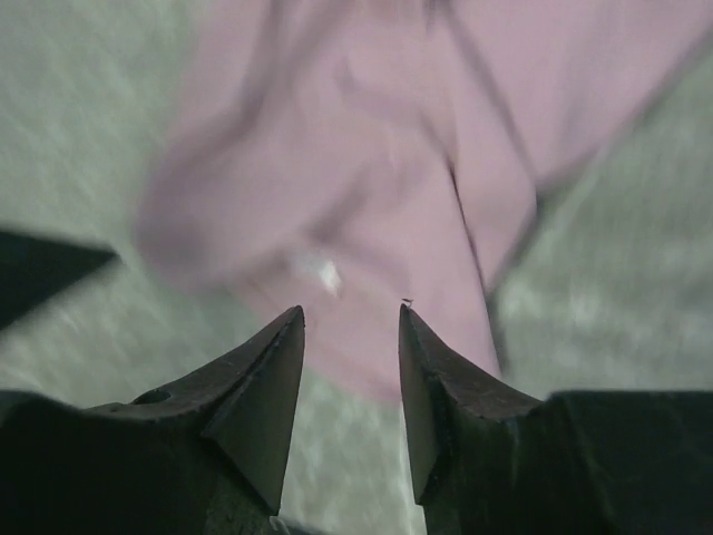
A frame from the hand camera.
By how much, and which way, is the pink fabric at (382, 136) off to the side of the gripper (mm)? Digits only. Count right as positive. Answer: 15
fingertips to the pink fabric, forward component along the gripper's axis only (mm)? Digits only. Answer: 169
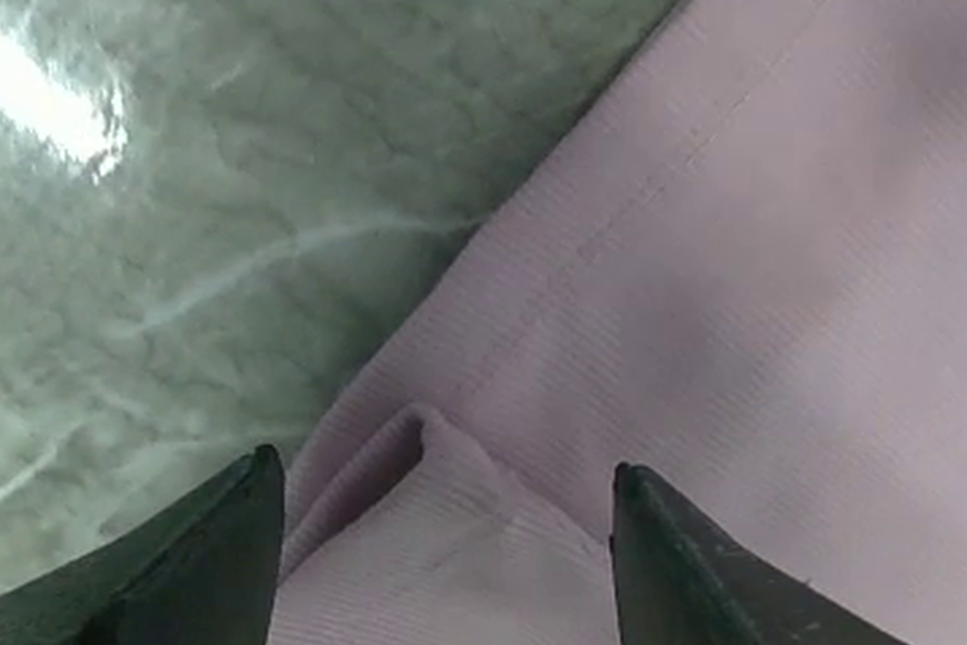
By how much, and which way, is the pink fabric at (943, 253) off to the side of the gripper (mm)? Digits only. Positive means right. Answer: 81
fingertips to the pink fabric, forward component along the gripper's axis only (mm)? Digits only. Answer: 44
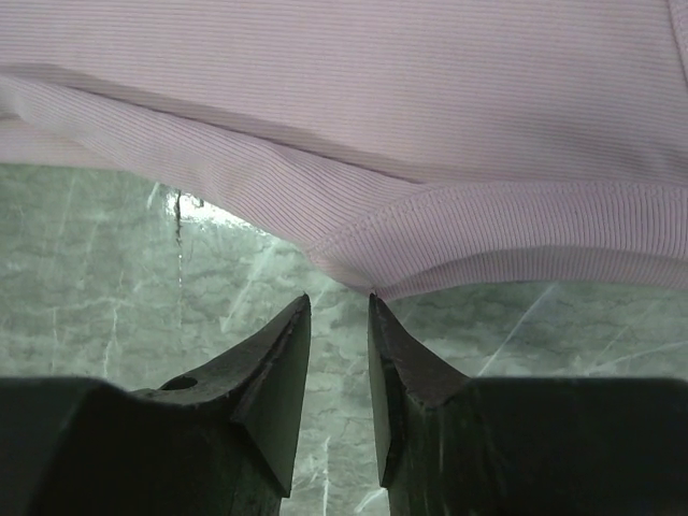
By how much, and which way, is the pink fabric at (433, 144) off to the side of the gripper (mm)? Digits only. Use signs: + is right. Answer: 34
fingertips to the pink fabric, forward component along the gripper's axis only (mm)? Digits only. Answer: 46
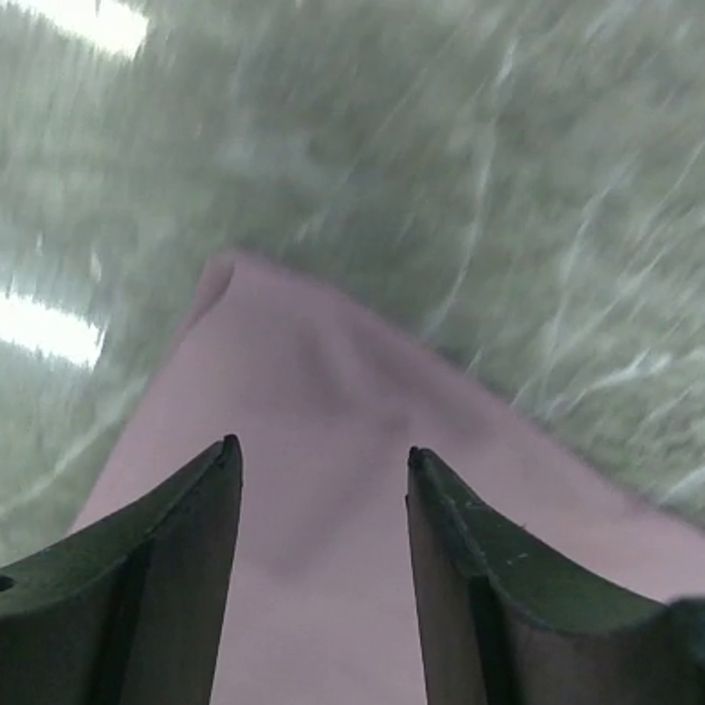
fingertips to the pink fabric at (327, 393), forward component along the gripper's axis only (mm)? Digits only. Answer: 47
